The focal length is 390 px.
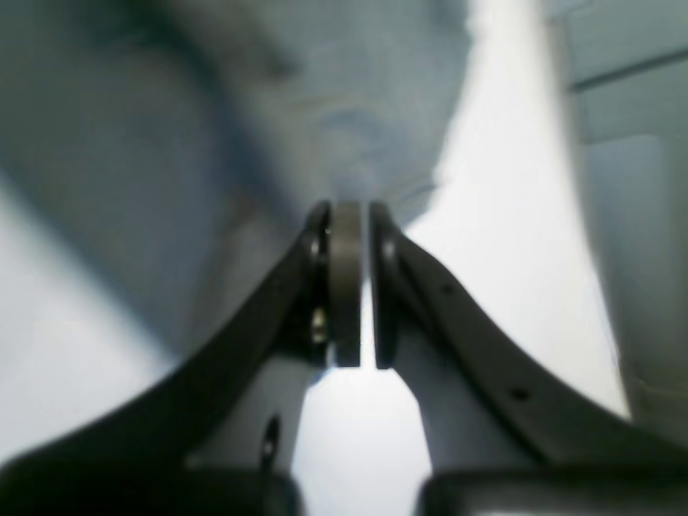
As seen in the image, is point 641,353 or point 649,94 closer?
point 649,94

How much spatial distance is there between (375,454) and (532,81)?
44.9cm

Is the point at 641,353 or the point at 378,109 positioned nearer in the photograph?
the point at 378,109

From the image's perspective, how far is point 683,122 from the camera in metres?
0.54

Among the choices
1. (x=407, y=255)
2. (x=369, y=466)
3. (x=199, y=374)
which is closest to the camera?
(x=199, y=374)

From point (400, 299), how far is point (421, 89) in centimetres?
25.8

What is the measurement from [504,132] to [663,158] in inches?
14.54

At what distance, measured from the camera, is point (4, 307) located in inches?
5.13

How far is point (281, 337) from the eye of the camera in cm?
7.4

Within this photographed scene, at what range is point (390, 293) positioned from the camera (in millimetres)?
92

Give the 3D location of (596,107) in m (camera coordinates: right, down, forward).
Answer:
(0.382, -0.227, 0.579)

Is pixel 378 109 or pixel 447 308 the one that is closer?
pixel 447 308

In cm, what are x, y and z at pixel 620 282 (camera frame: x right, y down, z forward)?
(55.7, 5.0, 76.9)

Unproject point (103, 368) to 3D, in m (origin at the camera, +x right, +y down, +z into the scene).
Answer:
(-0.090, 0.041, 0.149)

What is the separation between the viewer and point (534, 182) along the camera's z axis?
464 millimetres

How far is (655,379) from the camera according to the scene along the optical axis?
88.1 cm

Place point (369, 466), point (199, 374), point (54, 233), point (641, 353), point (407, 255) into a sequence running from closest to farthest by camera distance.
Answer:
1. point (199, 374)
2. point (407, 255)
3. point (54, 233)
4. point (369, 466)
5. point (641, 353)

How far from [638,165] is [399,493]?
2.051ft

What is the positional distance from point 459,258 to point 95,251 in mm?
269

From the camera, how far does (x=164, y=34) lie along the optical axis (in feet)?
0.56

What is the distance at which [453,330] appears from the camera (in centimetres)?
7.0

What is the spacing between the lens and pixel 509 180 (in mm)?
413

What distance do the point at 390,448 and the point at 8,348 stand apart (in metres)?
0.22
